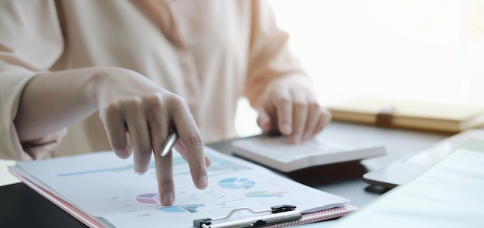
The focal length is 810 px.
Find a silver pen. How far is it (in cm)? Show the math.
Location: (169, 142)
Edges: (162, 156), (175, 129)
Span in the image = √((175 − 162)² + (156 − 129)²) = 30 px
Real span ≈ 2.7 cm
Depth = focal length × real span / span in the image = 810 × 2.7 / 30 = 72.9 cm
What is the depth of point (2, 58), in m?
0.961
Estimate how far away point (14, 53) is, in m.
0.975
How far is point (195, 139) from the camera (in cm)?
72.8
